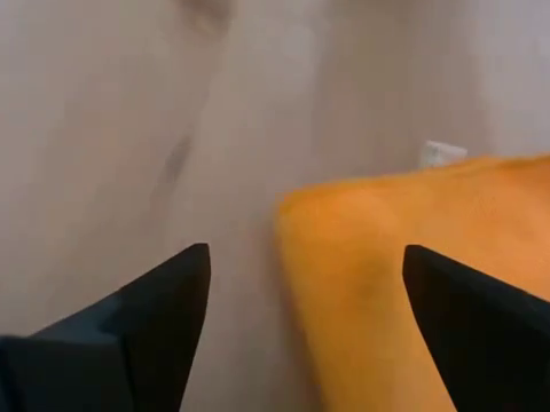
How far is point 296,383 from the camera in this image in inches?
4.69

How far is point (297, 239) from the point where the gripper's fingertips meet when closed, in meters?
0.03

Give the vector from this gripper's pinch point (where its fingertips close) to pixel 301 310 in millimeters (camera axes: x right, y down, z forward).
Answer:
(2, 18, 20)

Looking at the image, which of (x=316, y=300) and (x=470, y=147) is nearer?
(x=316, y=300)

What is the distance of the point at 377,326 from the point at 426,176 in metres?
0.07

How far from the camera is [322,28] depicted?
7.93 inches

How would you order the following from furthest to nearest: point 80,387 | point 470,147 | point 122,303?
point 470,147
point 122,303
point 80,387

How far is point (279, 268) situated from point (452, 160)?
106 mm

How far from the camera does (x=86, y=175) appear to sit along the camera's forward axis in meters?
0.13

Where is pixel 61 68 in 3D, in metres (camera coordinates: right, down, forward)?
(-0.087, -0.056, 0.148)

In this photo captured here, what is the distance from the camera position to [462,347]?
8.1 cm

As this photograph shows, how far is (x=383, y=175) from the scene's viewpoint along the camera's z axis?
0.17m

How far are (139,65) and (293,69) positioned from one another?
0.236 feet

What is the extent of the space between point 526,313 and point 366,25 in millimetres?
189

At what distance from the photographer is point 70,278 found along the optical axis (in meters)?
0.12

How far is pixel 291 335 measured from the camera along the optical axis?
0.12 meters

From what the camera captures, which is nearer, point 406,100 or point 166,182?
point 166,182

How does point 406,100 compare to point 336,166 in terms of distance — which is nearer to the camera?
point 336,166

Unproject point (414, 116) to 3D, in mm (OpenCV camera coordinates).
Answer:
(70, -45, 189)

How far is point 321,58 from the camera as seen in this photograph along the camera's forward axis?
190mm

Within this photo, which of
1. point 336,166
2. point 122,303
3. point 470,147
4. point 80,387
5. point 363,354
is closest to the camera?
point 80,387

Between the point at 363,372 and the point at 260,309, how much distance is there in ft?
0.13

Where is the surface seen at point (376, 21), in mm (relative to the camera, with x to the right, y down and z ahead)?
(59, -108, 217)

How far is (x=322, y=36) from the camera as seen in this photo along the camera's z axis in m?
0.20

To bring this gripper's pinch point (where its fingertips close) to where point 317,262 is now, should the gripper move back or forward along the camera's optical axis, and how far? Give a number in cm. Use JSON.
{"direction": "forward", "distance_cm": 2.4}

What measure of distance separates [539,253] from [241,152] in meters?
0.13

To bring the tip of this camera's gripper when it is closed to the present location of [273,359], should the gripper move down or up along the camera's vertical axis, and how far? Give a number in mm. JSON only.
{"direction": "down", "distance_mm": 32}
